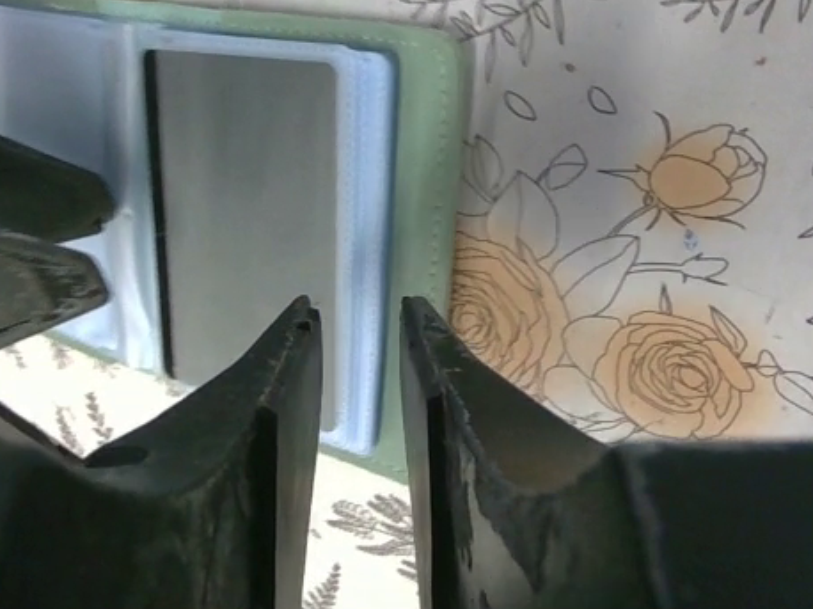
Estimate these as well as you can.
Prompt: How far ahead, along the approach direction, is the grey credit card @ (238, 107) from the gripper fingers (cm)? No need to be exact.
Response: 5

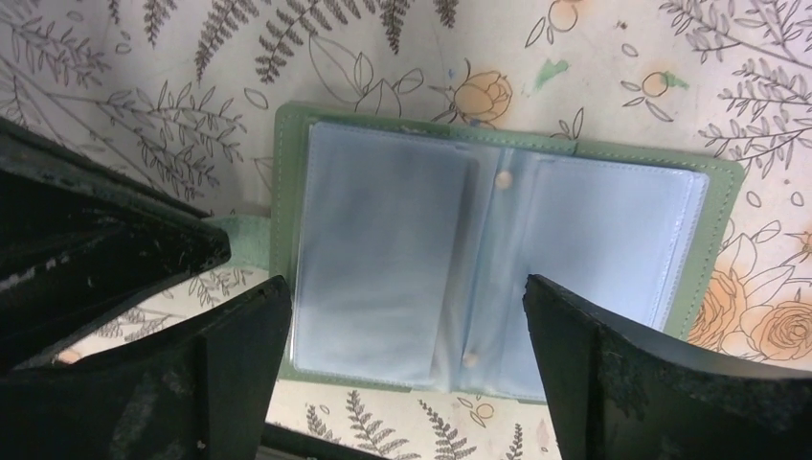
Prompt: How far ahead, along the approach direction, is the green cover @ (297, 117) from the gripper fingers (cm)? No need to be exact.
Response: 4

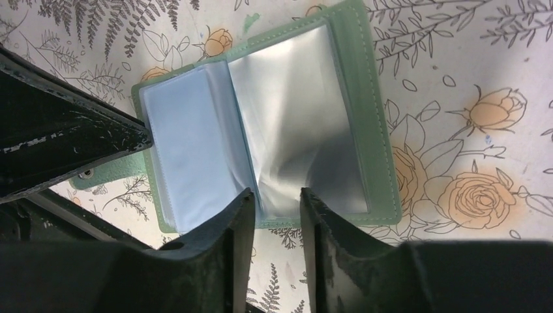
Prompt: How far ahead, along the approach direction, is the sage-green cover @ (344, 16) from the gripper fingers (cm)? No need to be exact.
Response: 5

